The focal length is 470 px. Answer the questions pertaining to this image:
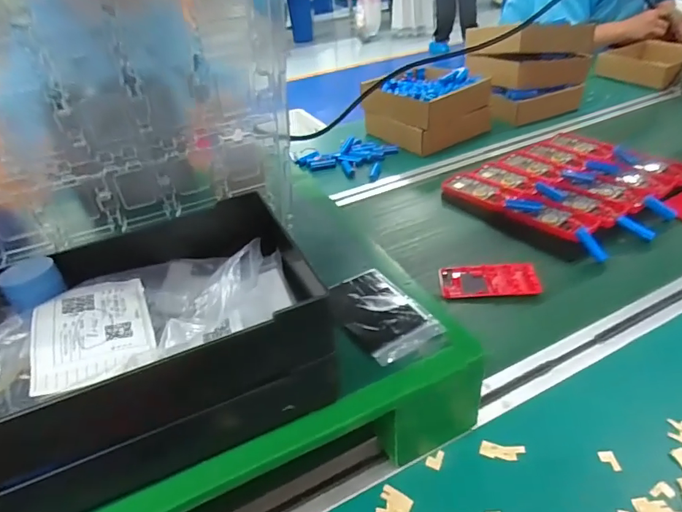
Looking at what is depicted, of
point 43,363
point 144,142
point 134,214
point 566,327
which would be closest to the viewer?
point 43,363

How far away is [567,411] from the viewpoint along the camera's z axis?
1.487ft

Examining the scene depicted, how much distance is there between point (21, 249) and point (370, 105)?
762 millimetres

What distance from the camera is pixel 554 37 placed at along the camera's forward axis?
3.178 ft

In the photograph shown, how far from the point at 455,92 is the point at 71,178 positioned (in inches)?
29.15

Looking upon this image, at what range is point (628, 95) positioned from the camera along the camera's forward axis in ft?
3.581

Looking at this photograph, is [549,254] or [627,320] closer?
[627,320]

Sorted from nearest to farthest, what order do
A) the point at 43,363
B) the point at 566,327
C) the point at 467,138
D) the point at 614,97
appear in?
the point at 43,363 → the point at 566,327 → the point at 467,138 → the point at 614,97

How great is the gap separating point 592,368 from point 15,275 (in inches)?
20.90

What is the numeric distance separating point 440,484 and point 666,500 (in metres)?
0.183

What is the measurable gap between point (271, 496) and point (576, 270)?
48.9 cm

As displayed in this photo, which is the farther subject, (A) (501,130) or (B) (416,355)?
(A) (501,130)

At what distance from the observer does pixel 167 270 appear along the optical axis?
396 millimetres

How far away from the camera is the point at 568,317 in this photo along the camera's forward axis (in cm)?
66.0

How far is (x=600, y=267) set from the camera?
2.098 ft

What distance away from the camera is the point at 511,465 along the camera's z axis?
421 mm

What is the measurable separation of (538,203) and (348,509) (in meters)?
0.520

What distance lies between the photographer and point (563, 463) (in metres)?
0.416

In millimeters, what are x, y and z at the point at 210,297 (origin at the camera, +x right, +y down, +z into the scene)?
(-93, 29, 333)

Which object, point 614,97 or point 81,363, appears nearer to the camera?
point 81,363

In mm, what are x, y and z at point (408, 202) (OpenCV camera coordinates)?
(117, -93, 813)

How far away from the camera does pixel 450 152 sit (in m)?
0.939

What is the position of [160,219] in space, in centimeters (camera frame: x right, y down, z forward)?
(-15.3, -3.1, 39.6)
